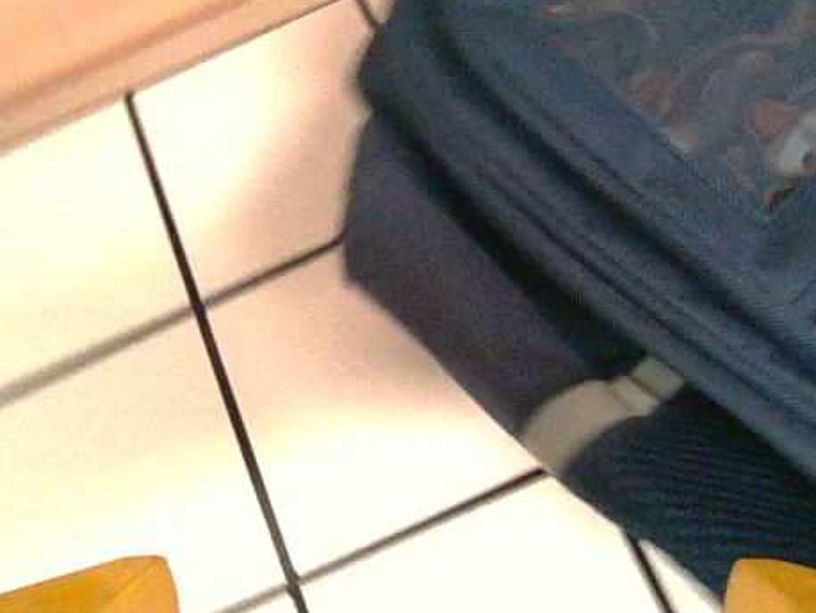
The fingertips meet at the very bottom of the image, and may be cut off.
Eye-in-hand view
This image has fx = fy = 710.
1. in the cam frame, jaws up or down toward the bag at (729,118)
That's a move up.
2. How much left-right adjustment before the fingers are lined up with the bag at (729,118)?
7.5 cm to the right or so.
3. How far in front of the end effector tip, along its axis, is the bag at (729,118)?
12.5 cm more.
